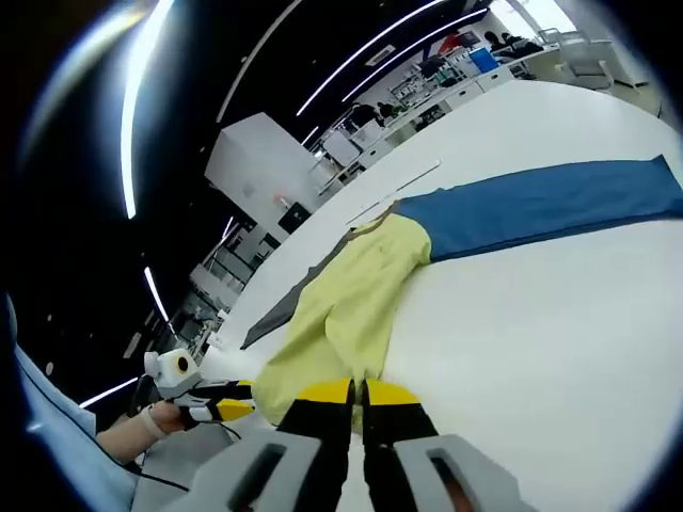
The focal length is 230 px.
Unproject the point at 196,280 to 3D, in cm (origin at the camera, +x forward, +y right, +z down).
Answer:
(470.6, -393.9, 20.5)

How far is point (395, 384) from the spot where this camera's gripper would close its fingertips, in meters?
0.050

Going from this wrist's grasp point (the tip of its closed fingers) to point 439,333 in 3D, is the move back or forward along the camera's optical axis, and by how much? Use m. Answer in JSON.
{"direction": "forward", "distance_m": 0.035}

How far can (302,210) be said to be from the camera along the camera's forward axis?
2.713m

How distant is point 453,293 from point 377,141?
227.9 cm

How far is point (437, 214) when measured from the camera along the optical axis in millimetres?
275

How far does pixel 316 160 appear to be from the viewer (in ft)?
10.067

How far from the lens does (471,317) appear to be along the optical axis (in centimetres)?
14.9

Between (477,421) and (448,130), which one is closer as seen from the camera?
(477,421)

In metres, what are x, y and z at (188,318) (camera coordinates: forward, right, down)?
(4.375, -4.041, 1.144)

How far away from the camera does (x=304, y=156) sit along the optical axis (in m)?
2.956

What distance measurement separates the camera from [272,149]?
2.616 meters

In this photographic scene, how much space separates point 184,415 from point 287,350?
0.206 metres

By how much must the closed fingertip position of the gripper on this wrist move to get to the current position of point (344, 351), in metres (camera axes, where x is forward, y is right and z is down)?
(0.058, -0.019, 0.013)

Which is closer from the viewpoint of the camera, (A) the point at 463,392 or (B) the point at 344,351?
(A) the point at 463,392

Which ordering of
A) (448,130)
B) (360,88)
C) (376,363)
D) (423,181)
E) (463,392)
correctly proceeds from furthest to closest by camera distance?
(360,88)
(448,130)
(423,181)
(376,363)
(463,392)

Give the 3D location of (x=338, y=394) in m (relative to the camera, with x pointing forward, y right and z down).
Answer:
(0.090, -0.006, 0.055)

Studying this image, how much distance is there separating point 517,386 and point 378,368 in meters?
0.114

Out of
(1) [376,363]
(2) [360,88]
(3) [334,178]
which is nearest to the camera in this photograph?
(1) [376,363]

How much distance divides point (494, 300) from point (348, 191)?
0.906 meters

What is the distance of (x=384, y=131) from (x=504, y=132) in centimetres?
223.6

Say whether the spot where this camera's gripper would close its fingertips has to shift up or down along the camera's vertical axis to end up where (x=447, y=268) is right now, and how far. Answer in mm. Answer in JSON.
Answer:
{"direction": "up", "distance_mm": 59}

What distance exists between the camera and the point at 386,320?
0.700 feet

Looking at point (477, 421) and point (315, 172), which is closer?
point (477, 421)

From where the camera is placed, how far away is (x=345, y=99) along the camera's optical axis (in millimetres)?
4907

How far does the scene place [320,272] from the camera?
46.7 centimetres

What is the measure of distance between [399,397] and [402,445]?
0.118 ft
